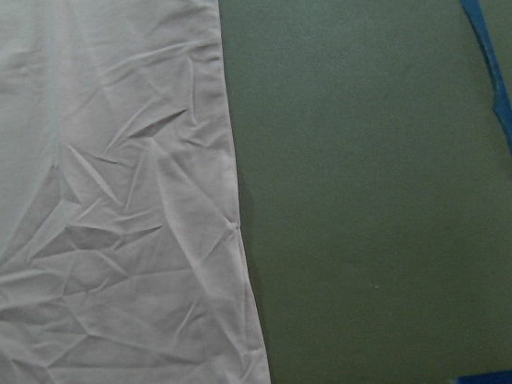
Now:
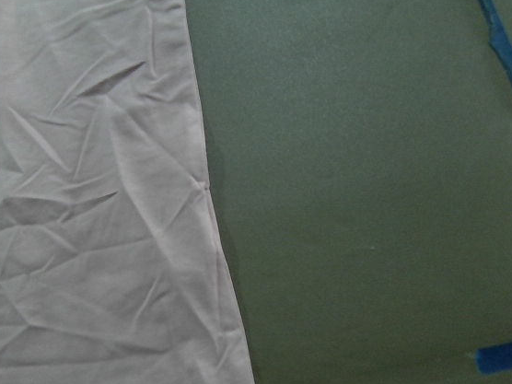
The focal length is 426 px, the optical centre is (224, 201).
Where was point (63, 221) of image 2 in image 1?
[115, 248]
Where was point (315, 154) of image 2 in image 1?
[332, 201]
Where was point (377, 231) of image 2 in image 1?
[381, 273]
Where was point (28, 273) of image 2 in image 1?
[87, 291]
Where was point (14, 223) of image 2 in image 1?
[74, 247]
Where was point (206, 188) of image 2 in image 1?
[237, 227]
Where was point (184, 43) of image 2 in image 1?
[221, 94]
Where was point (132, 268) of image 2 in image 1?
[173, 292]
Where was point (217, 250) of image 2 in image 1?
[245, 282]
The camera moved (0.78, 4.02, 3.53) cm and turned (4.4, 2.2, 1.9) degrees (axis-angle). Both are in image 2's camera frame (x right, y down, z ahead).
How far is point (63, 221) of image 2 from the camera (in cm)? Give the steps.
Same point in image 1: (115, 248)
Lens distortion: small
With the camera's turn undone = (115, 248) rotated by (-4.4, -2.2, -1.9) degrees = (98, 286)
Shift in y = 286 - 221 = 65 px
Pixels from centre = 286 - 201 = 85 px
Depth = (focal length * move down - pixels from centre * move ahead) / shift = (426 * 4.02 - 85 * 3.53) / 65 = (1712.52 - 300.05) / 65 = 1412.47 / 65 = 21.7 cm
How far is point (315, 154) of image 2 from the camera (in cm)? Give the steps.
Same point in image 1: (332, 201)
Lens distortion: small
With the camera's turn undone = (332, 201) rotated by (-4.4, -2.2, -1.9) degrees = (315, 230)
Shift in y = 230 - 154 = 76 px
Pixels from centre = 230 - 201 = 29 px
Depth = (focal length * move down - pixels from centre * move ahead) / shift = (426 * 4.02 - 29 * 3.53) / 76 = (1712.52 - 102.37) / 76 = 1610.15 / 76 = 21.2 cm
